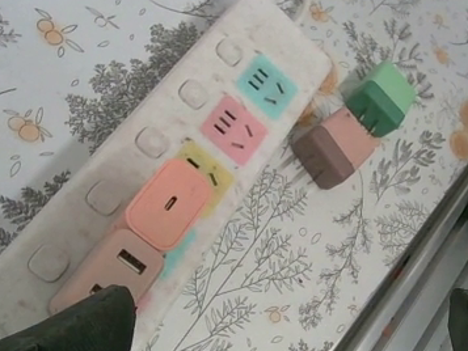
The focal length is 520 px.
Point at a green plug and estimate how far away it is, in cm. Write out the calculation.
Position in the image: (382, 101)
Edge pixels: (363, 79), (402, 119)
Size in the image = sqrt((402 - 363)^2 + (119 - 79)^2) = 56 px
Real size: about 4.3 cm
Distance from the camera = focal length * real size / size in the image = 520 * 4.3 / 56 = 39.9 cm
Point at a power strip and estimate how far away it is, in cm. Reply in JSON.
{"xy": [253, 67], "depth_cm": 32.3}
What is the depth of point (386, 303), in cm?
37.7
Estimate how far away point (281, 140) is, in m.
0.322
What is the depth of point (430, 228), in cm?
42.5
